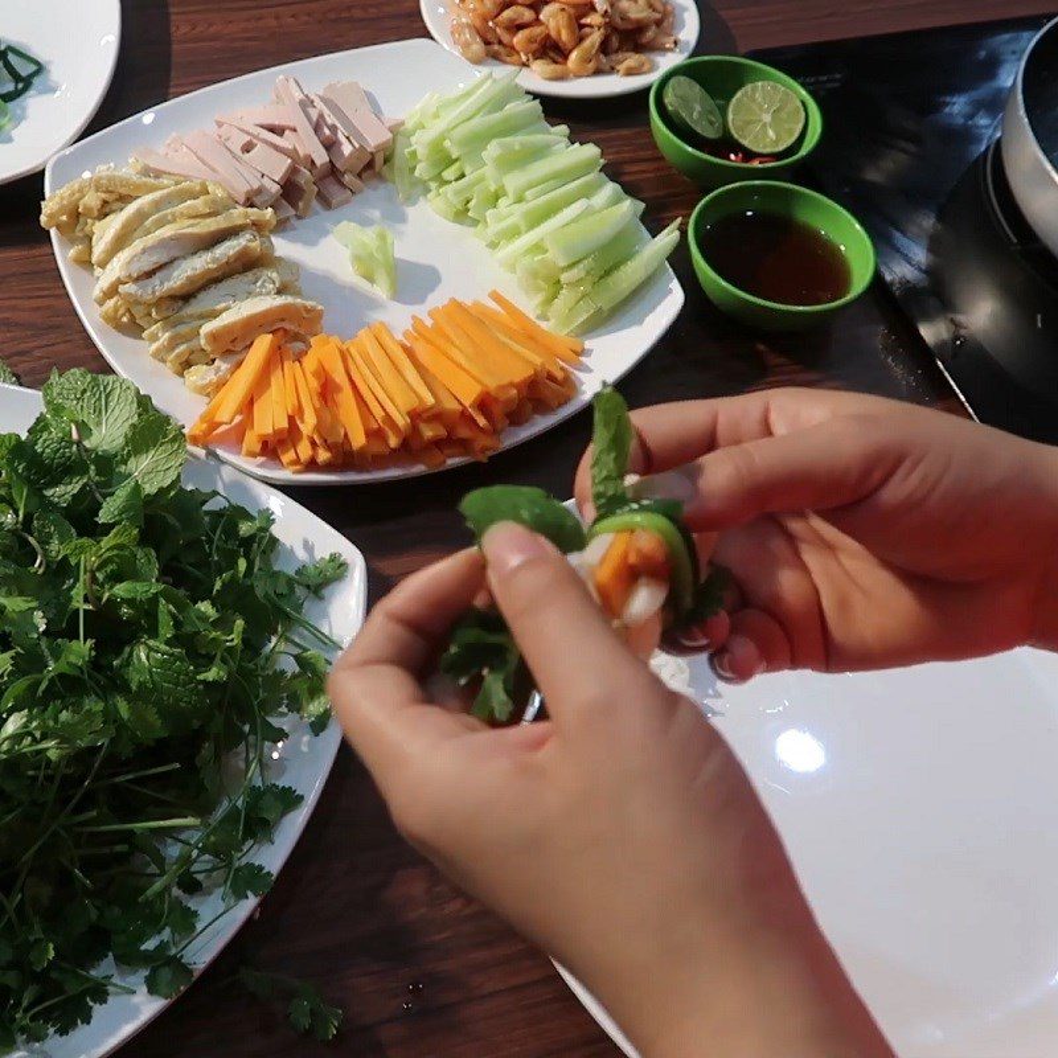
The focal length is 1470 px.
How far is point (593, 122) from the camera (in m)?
0.799
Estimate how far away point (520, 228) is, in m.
0.724
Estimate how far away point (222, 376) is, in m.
0.661
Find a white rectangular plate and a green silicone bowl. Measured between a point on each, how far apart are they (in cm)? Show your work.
White rectangular plate: pixel (325, 262), depth: about 72.4 cm
Green silicone bowl: pixel (794, 210), depth: about 73.1 cm
Gap across the image: about 23.3 cm
Depth gap = 73.1 - 72.4 = 0.7 cm
Distance = sqrt(gap across the image^2 + depth gap^2) = sqrt(23.3^2 + 0.7^2) = 23.3 cm
